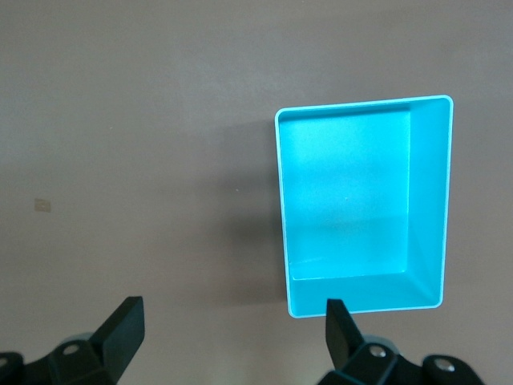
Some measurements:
the teal bin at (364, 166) up/down from approach axis (gripper frame) ... up 63 mm
the teal bin forward offset from the fingertips along the tool axis ... 377 mm
lateral correction for the teal bin ... right
